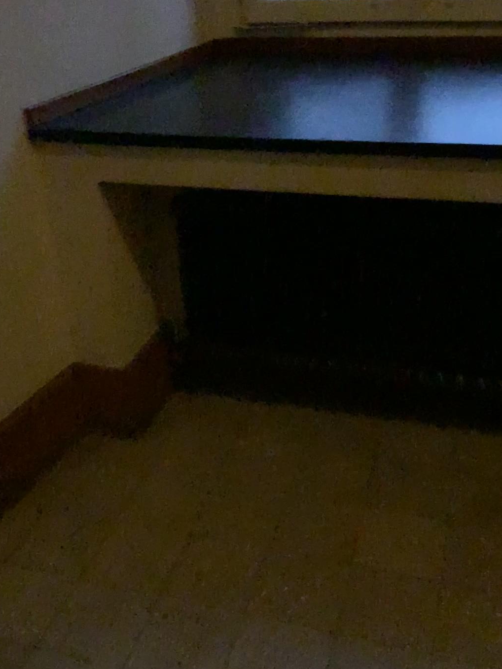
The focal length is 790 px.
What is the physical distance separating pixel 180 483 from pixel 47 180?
87 centimetres

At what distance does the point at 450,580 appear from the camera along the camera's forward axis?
180 centimetres

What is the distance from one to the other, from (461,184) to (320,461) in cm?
87

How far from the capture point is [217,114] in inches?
101

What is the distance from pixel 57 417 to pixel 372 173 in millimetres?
1107

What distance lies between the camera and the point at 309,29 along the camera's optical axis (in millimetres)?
2617

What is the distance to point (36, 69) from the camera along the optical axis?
1.95 m

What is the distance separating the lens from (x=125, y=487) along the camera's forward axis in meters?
2.13

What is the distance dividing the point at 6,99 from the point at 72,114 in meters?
0.20

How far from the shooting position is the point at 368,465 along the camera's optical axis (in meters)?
2.17

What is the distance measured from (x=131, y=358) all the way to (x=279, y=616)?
886 mm

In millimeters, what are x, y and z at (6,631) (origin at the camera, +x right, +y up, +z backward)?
(-529, -643, -1721)

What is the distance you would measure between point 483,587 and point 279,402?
0.87 m

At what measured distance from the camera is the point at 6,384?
2.06 meters

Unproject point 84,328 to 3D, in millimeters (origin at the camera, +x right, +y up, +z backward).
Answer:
(-471, 17, -2222)

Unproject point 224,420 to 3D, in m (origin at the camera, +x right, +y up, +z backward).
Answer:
(-0.08, -0.26, -2.39)

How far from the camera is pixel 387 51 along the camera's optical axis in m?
2.60

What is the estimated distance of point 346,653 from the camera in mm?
1643
